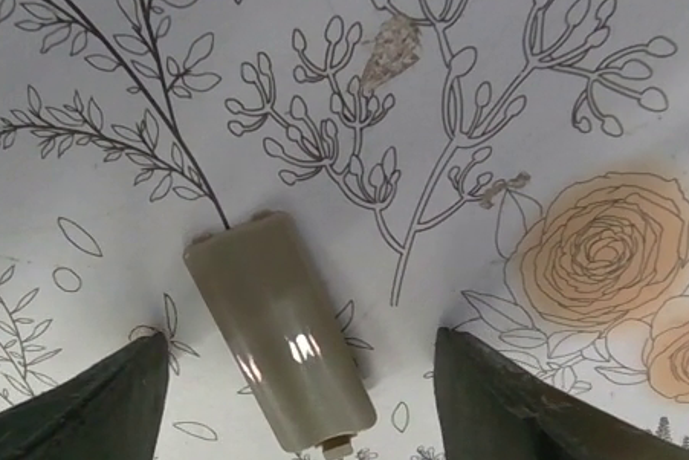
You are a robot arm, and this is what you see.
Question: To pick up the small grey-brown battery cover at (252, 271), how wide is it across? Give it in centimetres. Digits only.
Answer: 2.4

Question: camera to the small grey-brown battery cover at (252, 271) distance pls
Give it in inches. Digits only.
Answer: 5.3

